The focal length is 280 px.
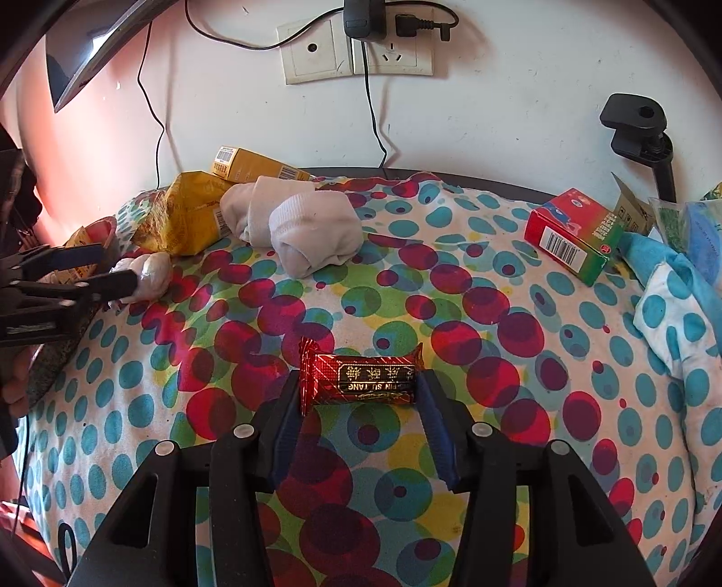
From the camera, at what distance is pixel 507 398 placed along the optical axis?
0.117m

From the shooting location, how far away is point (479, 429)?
0.232ft

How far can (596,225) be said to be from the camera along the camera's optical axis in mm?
164

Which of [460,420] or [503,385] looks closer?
[460,420]

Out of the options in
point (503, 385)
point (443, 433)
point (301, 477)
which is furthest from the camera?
point (503, 385)

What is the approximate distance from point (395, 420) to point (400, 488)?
0.031m

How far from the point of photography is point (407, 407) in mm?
117

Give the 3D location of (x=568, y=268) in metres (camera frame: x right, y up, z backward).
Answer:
(0.156, 0.027, -0.169)

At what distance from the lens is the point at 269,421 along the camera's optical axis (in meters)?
0.076

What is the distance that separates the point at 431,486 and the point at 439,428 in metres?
0.040

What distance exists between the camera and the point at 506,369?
127mm

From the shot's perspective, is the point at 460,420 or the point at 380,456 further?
the point at 380,456

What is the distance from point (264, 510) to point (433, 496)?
7.1cm

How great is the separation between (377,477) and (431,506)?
26mm

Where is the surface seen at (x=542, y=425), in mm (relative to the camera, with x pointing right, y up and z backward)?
(86, -59, -105)

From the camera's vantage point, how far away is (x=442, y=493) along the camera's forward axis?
0.091 m

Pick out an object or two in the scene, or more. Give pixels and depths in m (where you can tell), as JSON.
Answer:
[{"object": "glossy red foil candy bar", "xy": [361, 379], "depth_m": 0.108}, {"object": "polka-dot cloth", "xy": [496, 325]}]

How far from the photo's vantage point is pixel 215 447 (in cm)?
6.1
